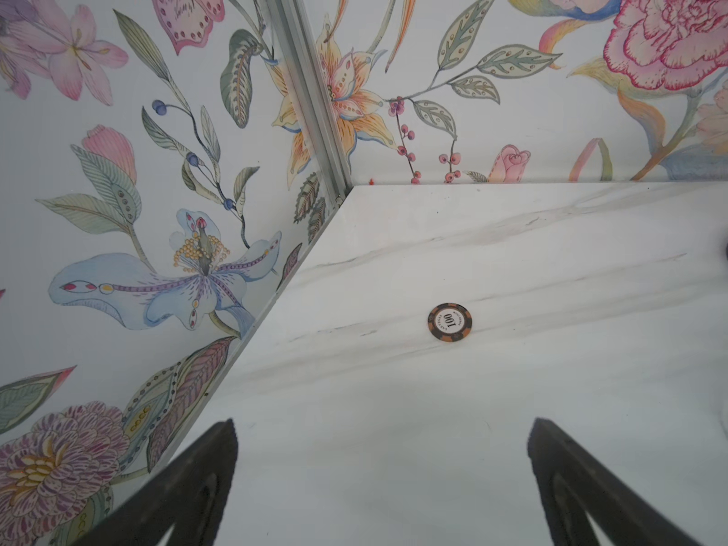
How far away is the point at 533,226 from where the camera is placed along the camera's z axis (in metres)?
0.339

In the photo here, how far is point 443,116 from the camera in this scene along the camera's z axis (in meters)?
0.424

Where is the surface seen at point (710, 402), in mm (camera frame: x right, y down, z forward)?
(226, 79, 186)

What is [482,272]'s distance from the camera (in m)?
0.311

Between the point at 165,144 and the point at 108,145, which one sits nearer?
the point at 108,145

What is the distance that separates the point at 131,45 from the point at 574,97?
0.464 metres

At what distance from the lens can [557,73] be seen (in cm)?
34.1

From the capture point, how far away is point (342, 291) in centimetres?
34.5

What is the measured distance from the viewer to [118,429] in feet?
0.991

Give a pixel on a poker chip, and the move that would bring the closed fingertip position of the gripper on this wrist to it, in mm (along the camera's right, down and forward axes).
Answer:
(449,323), offset (73, -5, 183)

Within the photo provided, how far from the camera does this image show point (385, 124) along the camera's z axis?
46.6cm

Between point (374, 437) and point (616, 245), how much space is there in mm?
289

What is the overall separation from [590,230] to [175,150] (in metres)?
0.441

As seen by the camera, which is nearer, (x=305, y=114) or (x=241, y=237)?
(x=241, y=237)

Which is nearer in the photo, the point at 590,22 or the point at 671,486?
the point at 671,486

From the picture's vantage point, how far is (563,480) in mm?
76

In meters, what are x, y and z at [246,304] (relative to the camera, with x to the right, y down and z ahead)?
(-0.156, 0.038, 0.423)

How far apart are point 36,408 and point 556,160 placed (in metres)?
0.587
